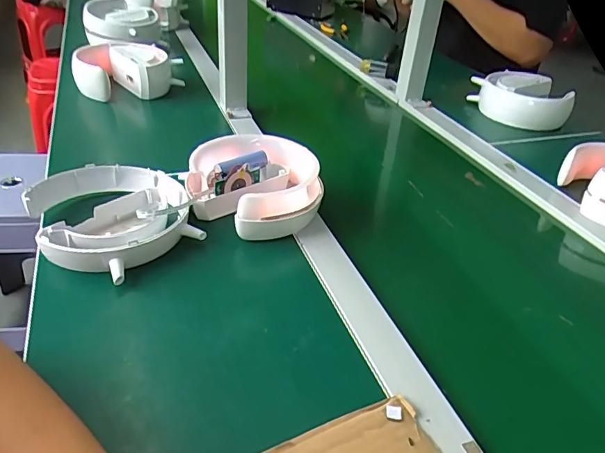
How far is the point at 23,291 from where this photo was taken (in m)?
1.36

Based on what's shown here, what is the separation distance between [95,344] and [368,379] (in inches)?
8.58

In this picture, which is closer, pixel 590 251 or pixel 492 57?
pixel 590 251

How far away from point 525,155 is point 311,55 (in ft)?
3.11

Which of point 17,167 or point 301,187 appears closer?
point 301,187

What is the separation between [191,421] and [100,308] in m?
0.15

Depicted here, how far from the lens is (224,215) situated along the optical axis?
51.9 centimetres

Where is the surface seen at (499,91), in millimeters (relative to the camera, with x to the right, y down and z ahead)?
(367, -252, 884)

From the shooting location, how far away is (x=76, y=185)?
20.83 inches

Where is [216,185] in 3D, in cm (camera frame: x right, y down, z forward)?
(-9.0, -4.3, 49.9)

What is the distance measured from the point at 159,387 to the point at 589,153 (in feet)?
2.02

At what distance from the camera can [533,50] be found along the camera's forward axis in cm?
116.4

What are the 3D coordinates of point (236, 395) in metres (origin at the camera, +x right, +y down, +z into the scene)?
(-0.048, 0.123, 0.346)

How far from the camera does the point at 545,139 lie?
0.82 metres

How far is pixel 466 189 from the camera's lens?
31.90 inches

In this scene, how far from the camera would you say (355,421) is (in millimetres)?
326

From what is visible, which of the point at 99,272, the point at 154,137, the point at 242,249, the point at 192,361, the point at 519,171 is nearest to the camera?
the point at 192,361

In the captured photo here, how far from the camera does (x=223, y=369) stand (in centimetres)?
35.9

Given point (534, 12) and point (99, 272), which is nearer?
point (99, 272)

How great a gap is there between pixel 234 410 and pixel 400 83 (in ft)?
2.40

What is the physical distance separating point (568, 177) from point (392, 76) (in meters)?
0.47

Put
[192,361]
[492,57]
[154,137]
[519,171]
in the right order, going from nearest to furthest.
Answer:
[192,361], [519,171], [154,137], [492,57]

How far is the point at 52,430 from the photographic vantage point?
251 millimetres
